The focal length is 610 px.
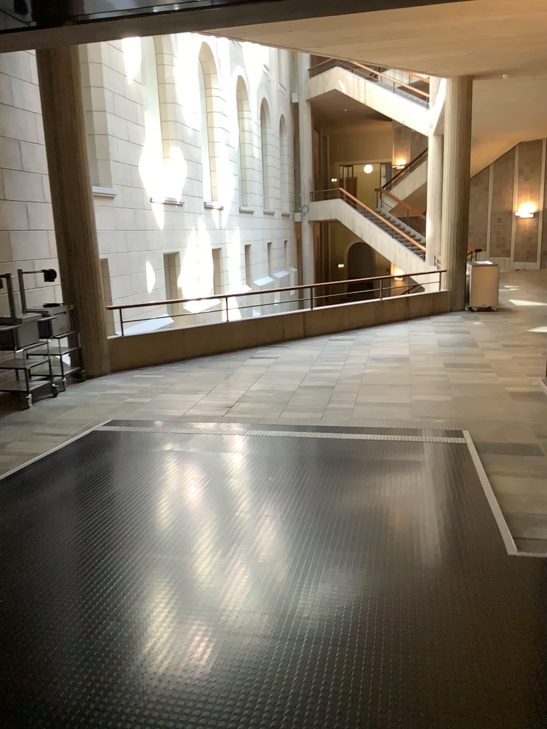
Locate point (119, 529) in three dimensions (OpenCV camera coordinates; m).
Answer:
(-0.89, 1.01, 3.54)

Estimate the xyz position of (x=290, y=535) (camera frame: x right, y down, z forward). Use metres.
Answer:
(0.11, 1.03, 3.48)

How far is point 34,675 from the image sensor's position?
2307 mm

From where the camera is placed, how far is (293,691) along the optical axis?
2.20m

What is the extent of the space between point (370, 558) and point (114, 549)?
1388 mm

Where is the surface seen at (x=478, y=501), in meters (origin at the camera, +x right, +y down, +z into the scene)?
(1.34, 0.94, 3.92)

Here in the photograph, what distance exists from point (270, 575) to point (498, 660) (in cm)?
113

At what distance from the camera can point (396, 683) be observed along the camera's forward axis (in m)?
2.22

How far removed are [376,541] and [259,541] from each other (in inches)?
25.7

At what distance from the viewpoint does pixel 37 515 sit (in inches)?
147

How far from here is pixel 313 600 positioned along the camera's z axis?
279 centimetres

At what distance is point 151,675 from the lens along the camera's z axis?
230cm

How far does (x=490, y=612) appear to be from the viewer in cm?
266

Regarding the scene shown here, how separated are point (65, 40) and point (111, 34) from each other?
0.25m

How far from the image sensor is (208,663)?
2.36m

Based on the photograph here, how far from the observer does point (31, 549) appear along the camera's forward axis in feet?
11.0
